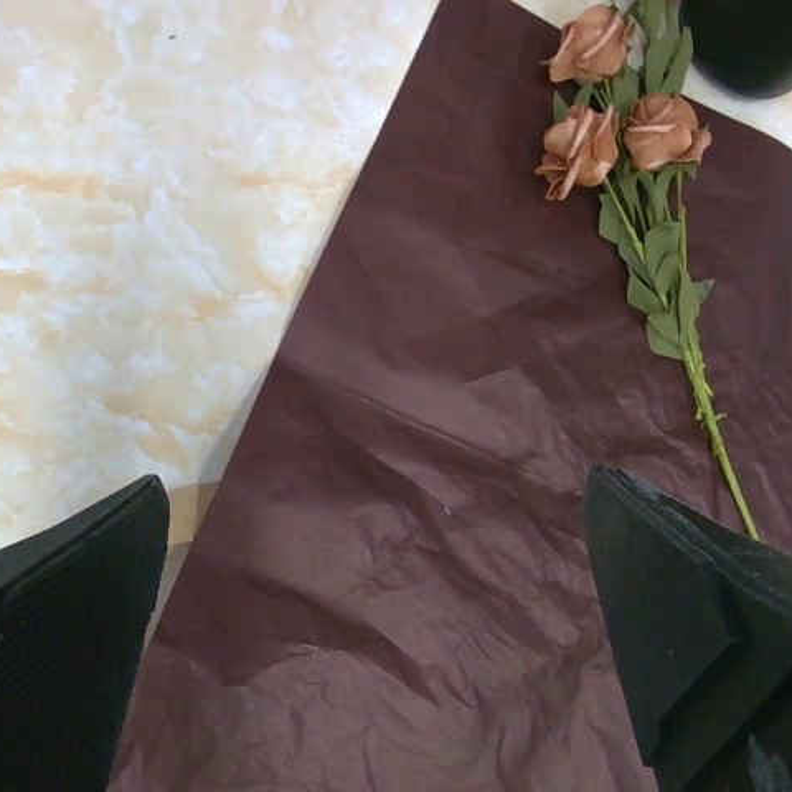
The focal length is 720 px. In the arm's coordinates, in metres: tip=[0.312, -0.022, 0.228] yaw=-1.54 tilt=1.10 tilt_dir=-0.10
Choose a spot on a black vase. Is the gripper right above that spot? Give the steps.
Black vase: pixel (764, 40)
Going straight down, the gripper lands at: (287, 523)
Gap right in the picture: about 0.266 m
Gap up in the picture: about 0.278 m
Picture right, in the arm's axes = (cos(yaw), sin(yaw)) = (cos(-1.54), sin(-1.54)) = (0.031, -1.000)
Picture up, in the arm's axes = (-sin(yaw), cos(yaw)) = (1.000, 0.031)
Move = gap right * picture right + gap up * picture up = 0.266 * (0.031, -1.000) + 0.278 * (1.000, 0.031) = (0.286, -0.257) m
Goal = tip + move = (0.312, -0.022) + (0.286, -0.257) = (0.598, -0.279) m
Length of the move = sqrt(0.286^2 + (-0.257)^2) = 0.385 m
Lined up (within 0.02 m)? 0.385 >= 0.02, so no
